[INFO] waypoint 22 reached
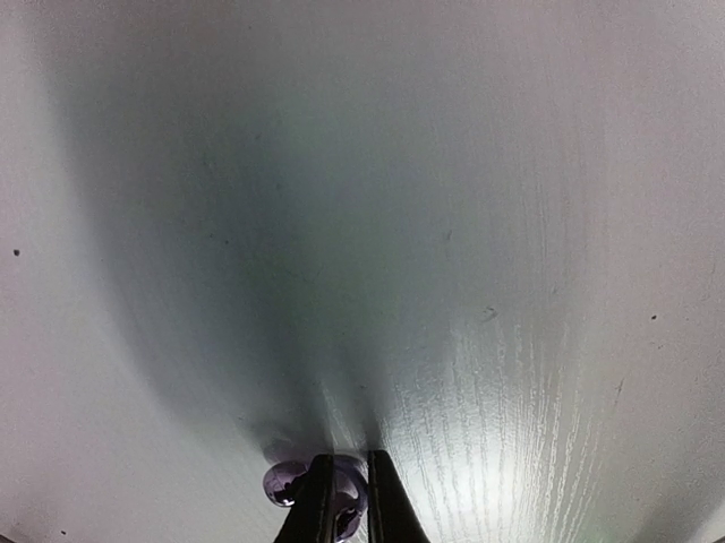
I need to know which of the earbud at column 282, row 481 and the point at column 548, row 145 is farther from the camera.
the earbud at column 282, row 481
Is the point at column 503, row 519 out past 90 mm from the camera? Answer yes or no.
yes
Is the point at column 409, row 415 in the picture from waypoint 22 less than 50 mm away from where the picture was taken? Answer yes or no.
no
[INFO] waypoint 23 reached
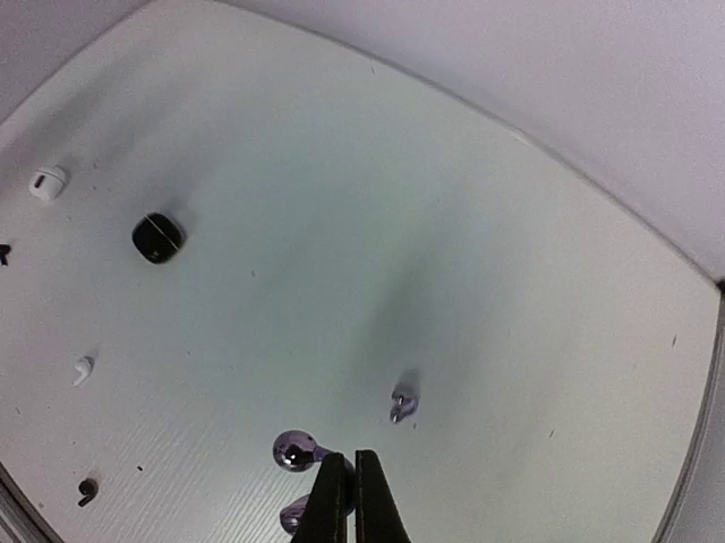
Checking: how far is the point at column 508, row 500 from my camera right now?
304 mm
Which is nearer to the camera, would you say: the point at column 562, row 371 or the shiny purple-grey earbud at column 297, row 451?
the shiny purple-grey earbud at column 297, row 451
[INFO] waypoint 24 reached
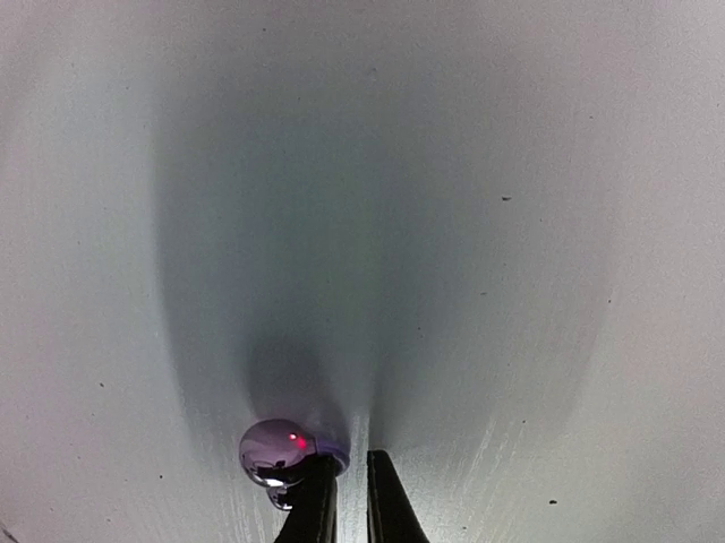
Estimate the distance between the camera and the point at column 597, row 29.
61 mm
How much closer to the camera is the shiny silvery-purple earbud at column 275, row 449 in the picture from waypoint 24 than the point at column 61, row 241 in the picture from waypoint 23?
282 mm
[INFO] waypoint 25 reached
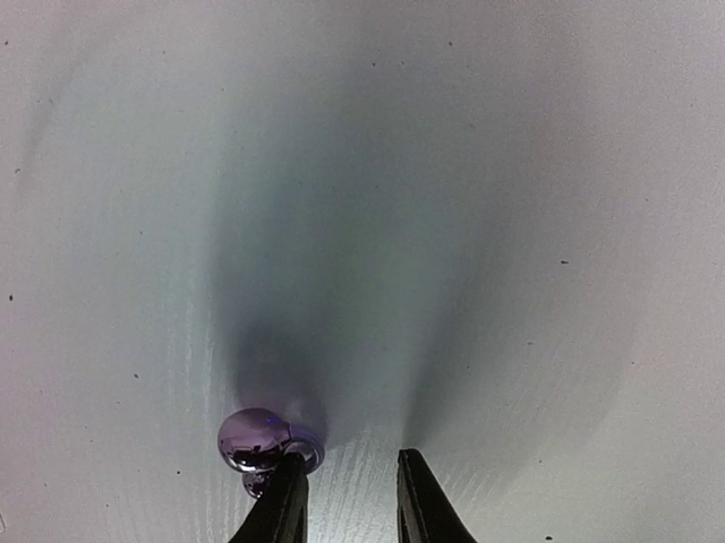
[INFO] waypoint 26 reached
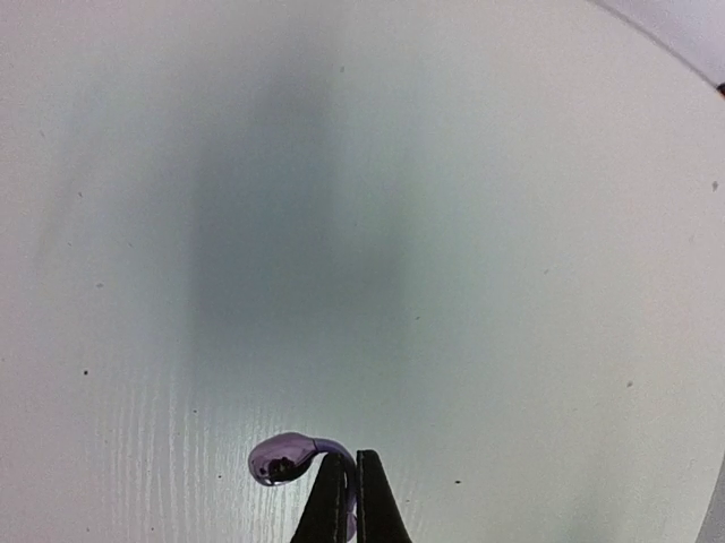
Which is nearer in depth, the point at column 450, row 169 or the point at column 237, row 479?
the point at column 237, row 479
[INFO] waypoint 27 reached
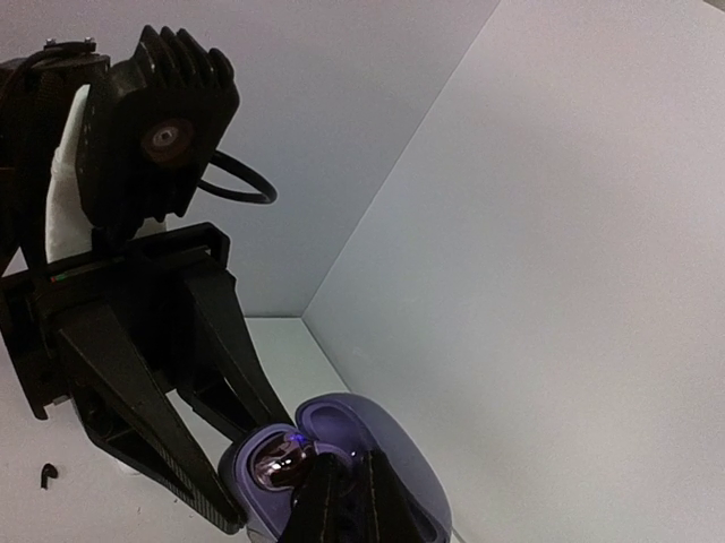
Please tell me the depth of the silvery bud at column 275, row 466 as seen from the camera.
93 mm
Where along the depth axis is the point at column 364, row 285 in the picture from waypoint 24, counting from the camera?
80 mm
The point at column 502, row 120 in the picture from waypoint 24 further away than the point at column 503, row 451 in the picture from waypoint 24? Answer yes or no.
no
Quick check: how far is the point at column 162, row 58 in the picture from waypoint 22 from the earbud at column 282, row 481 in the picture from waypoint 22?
103 mm
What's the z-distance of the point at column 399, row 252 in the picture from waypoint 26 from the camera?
194 mm
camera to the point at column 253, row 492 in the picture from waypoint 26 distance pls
173 mm
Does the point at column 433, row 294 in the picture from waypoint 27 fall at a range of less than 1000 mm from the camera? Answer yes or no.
yes
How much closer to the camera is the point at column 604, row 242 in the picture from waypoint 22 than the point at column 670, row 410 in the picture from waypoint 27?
296 mm
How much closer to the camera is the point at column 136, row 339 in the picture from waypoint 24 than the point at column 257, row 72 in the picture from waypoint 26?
100 mm
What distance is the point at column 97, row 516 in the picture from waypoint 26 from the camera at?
155 mm
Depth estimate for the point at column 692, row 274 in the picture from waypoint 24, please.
74 mm
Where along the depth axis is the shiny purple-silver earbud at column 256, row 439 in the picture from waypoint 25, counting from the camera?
88 mm
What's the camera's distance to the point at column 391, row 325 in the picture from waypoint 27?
683 mm
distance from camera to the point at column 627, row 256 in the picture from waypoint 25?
80 mm
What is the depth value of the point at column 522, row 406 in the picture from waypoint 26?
201 mm
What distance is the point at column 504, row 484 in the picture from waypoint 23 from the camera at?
310 mm
